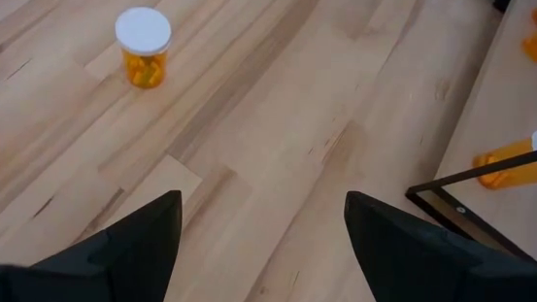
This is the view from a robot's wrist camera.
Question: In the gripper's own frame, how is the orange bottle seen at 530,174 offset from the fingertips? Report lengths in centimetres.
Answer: 25.9cm to the right, 6.1cm down and 16.9cm forward

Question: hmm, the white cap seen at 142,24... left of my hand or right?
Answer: left

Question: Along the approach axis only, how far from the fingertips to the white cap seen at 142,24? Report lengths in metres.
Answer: roughly 0.189m

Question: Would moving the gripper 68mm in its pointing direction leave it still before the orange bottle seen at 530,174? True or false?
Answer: true

